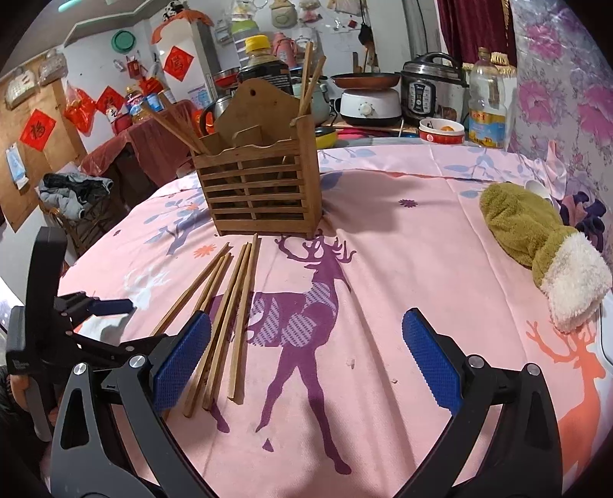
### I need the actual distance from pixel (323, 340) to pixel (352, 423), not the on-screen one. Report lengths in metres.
0.068 m

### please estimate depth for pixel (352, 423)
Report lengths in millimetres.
114 mm

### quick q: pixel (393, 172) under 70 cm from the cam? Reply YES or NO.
YES

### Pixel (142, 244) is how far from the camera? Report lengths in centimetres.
34.1 cm

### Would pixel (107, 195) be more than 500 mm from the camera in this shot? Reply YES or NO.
YES

